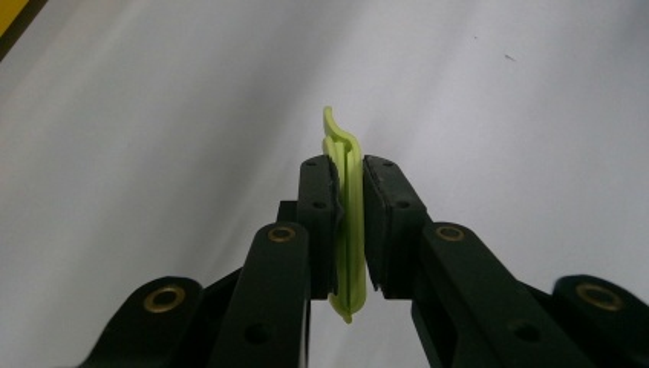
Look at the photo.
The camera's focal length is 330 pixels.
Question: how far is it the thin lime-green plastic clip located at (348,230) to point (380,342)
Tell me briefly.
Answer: 72 millimetres or so.

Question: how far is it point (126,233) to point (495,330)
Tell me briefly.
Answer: 147 millimetres or so.

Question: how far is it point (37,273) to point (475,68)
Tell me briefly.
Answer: 218 millimetres or so.

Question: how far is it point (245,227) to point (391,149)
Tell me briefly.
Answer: 74 millimetres or so.

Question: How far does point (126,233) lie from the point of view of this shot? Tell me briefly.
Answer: 144 millimetres or so.

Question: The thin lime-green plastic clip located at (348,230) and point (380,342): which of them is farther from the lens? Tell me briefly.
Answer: Point (380,342) is further away.

